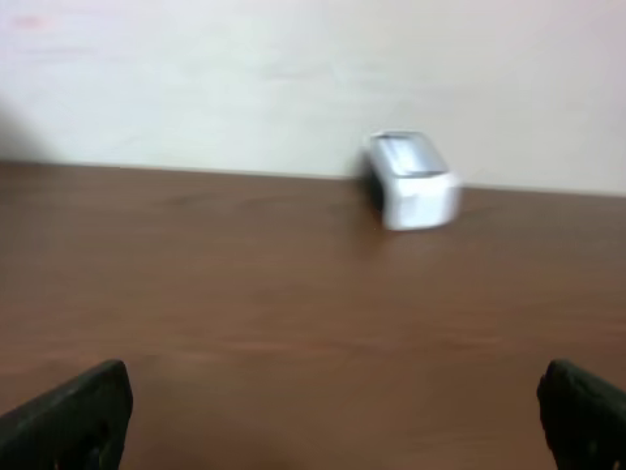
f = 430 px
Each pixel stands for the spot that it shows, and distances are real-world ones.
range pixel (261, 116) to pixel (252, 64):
67 mm.
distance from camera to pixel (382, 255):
471 mm.
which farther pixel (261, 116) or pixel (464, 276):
Pixel (261, 116).
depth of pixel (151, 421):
267 mm.
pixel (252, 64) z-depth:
528 mm.
